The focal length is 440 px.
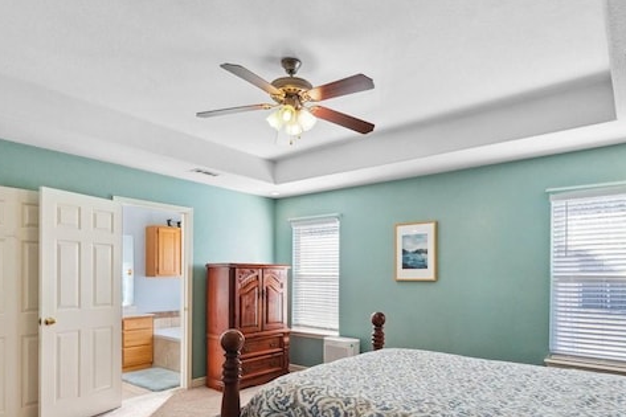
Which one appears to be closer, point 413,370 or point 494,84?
point 413,370

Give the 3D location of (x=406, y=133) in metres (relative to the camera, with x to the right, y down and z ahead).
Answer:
(0.92, -0.73, 4.29)

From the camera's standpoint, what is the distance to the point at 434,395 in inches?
83.7

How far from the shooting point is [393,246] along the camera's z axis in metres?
5.04

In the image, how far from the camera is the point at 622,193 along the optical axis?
3.61 meters

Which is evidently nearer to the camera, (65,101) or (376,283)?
(65,101)

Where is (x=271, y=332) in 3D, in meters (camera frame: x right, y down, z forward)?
(-0.49, 1.51, 5.20)

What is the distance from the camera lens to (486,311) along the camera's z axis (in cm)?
424

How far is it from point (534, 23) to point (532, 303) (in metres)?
2.59

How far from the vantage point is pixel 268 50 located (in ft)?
9.08

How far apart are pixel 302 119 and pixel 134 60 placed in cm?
117

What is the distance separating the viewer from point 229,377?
2.42 m

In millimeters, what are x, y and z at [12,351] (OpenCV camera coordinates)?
(-2497, 1194, 3606)

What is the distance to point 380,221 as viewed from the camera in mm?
5199

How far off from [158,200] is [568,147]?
4120 mm

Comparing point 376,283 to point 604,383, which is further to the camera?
point 376,283

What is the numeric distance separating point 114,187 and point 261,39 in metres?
2.67

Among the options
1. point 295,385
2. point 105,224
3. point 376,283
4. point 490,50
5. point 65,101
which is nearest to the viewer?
point 295,385

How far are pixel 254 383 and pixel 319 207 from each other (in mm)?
2343

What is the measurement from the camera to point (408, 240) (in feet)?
16.1

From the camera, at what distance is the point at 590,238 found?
375 cm

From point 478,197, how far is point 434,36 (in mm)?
2264

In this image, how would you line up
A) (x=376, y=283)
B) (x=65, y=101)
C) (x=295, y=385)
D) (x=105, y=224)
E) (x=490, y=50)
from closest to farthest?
(x=295, y=385) < (x=490, y=50) < (x=65, y=101) < (x=105, y=224) < (x=376, y=283)
